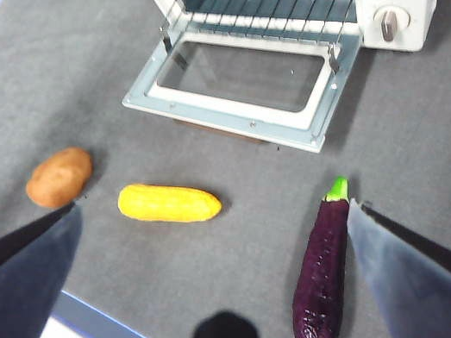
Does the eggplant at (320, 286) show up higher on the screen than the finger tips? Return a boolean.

False.

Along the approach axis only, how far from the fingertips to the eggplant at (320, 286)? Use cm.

17.1 cm or so.

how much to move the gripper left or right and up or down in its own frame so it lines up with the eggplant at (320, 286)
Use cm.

The sideways and vertical offset from the gripper's axis to the eggplant at (320, 286) is 9.3 cm right and 18.8 cm down.

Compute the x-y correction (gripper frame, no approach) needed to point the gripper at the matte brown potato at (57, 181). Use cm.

Move the gripper 21.4 cm left and 16.9 cm down.

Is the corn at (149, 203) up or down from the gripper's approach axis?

In the tool frame, pointing straight at the corn at (149, 203) requires the gripper to move down.

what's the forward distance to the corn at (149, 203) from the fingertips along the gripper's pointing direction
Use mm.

286 mm from the fingertips.

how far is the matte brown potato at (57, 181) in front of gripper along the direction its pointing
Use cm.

34.3 cm or so.

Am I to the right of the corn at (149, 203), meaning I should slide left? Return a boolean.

True

